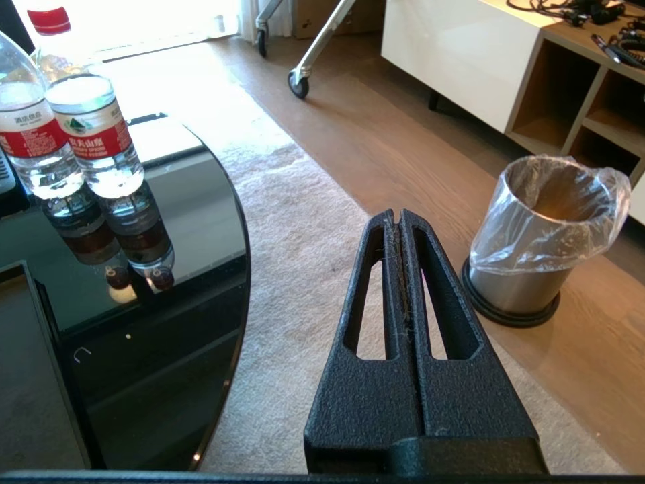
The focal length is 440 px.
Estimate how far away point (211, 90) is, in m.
1.579
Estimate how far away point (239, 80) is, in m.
1.641
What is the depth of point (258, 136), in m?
1.398
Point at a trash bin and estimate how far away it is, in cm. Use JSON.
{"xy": [515, 244], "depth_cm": 77.5}
